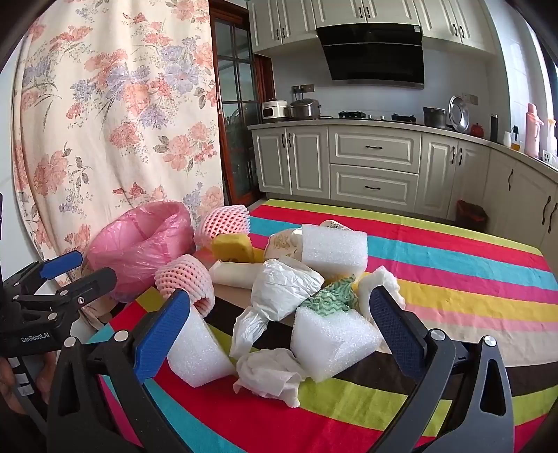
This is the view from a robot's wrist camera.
In this image, point 124,166 is behind the striped tabletop at 453,279 by roughly 7.0 inches.
Looking through the camera, point 376,70 is about 54.4 inches away.
Seen from the camera, point 249,254 lies at a depth of 13.4 inches.
From the look of it, point 298,359 is 6.9 inches from the camera.
